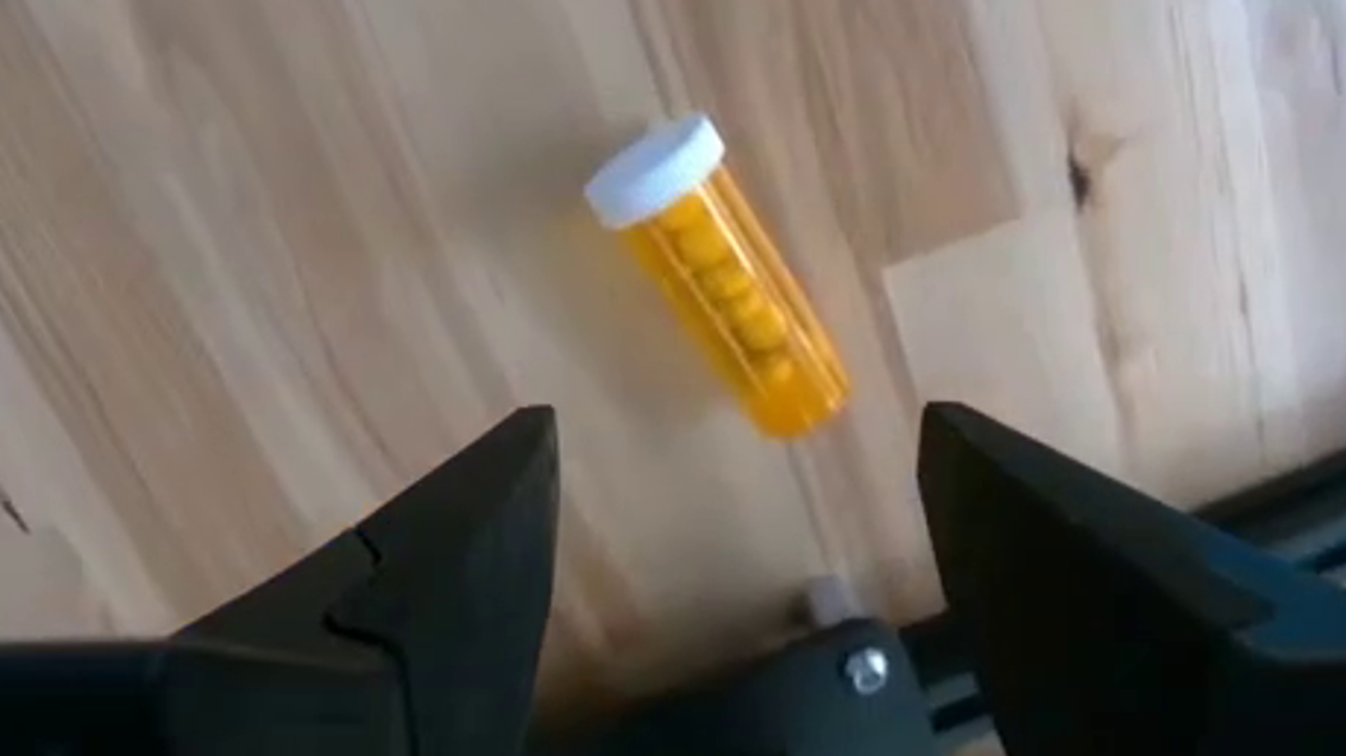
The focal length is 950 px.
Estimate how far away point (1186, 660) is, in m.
0.06
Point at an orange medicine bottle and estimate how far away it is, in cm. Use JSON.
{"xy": [661, 191], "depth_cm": 17.0}
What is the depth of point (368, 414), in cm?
19.6
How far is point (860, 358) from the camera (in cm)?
20.9
